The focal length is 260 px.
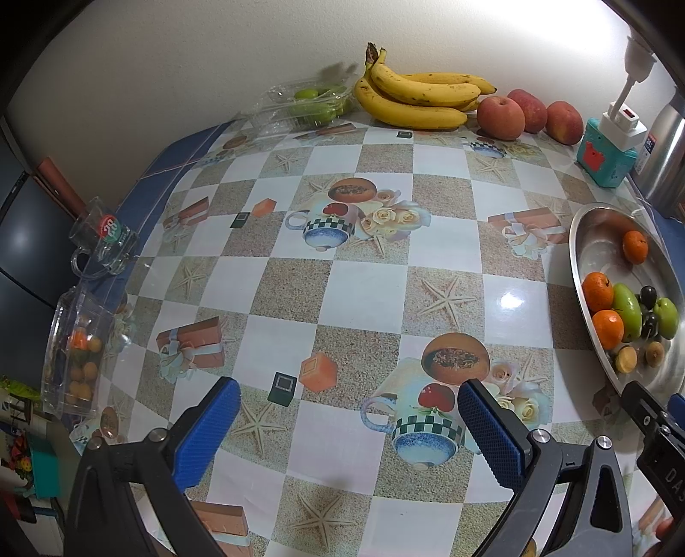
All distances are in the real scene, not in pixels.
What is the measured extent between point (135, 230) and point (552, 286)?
0.599 meters

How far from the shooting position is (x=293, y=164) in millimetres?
309

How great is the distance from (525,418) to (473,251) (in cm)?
15.0

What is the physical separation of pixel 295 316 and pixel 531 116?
1.460ft

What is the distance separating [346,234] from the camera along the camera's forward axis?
9.69 inches

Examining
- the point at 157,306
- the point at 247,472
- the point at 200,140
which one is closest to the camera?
the point at 247,472

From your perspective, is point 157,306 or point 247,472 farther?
point 157,306

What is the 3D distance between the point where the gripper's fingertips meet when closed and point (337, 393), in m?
0.064

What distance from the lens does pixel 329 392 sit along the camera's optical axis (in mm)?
187

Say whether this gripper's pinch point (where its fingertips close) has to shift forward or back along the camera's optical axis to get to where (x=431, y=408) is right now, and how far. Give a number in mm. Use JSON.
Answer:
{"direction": "forward", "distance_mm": 37}

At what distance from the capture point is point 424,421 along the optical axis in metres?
0.165

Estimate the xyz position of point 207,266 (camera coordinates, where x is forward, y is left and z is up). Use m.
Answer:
(0.264, 0.157, 0.040)

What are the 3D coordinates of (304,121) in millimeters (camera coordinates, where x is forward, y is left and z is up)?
(348, 69, 291)

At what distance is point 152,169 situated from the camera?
457mm

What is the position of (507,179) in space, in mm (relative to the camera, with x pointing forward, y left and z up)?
(244, -189, 144)

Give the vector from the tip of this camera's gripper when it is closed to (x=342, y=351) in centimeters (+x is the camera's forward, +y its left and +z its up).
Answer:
(6.9, 0.3, -0.3)

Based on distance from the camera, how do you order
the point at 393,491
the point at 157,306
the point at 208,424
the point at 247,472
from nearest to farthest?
the point at 208,424
the point at 393,491
the point at 247,472
the point at 157,306

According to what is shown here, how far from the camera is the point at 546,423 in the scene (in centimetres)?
14.3

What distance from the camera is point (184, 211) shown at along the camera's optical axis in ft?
1.051

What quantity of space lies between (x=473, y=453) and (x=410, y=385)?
7.1 centimetres

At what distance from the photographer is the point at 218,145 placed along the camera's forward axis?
400 millimetres

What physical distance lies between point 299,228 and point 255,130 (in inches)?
12.09

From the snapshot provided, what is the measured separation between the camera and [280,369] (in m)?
0.201

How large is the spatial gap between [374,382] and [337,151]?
0.283 m

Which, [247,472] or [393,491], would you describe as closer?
[393,491]

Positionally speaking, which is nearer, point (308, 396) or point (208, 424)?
point (208, 424)

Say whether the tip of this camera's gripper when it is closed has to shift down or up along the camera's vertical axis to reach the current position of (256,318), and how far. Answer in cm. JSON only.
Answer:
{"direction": "up", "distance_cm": 2.0}
